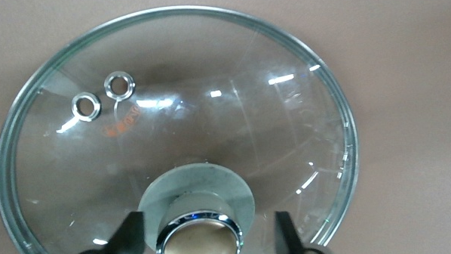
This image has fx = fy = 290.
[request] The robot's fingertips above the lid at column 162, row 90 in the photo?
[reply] no
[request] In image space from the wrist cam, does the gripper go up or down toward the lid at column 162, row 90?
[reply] up
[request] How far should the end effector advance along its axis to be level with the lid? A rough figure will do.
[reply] 15mm
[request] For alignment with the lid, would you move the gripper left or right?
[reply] left
